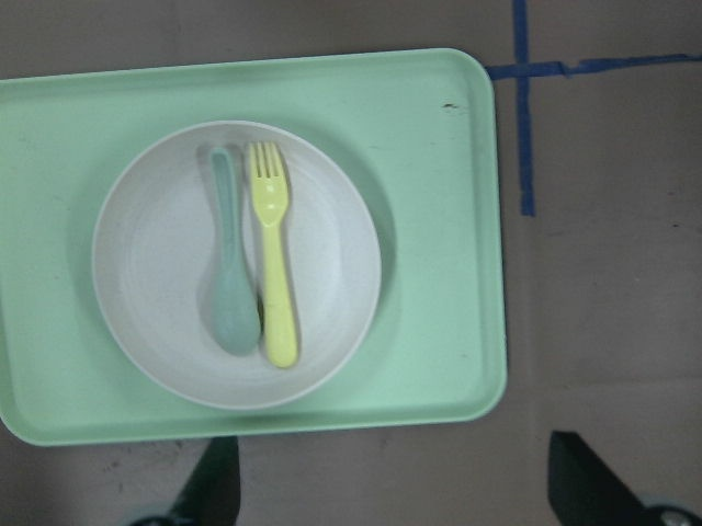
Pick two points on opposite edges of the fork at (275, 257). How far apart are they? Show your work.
Actual span ≈ 16.1 cm
Edge pixels: (265, 142), (285, 367)
Apparent span = √((285 − 265)² + (367 − 142)²) = 226 px
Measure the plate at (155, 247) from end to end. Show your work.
Actual span ≈ 20.0 cm
Edge pixels: (132, 161), (339, 368)
Apparent span = √((339 − 132)² + (368 − 161)²) = 293 px
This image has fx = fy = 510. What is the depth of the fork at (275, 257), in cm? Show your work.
Depth = focal length × actual span ÷ apparent span = 510 × 16.1 ÷ 226 = 36.3 cm
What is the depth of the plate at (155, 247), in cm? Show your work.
Depth = focal length × actual span ÷ apparent span = 510 × 20.0 ÷ 293 = 34.8 cm
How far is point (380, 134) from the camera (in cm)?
36.7
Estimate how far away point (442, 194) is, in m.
0.370
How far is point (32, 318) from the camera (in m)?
0.374
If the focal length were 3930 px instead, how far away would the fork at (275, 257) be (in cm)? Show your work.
Depth = focal length × actual span ÷ apparent span = 3930 × 16.1 ÷ 226 = 280.0 cm
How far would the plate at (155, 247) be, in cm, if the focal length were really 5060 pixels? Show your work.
Depth = focal length × actual span ÷ apparent span = 5060 × 20.0 ÷ 293 = 345.4 cm
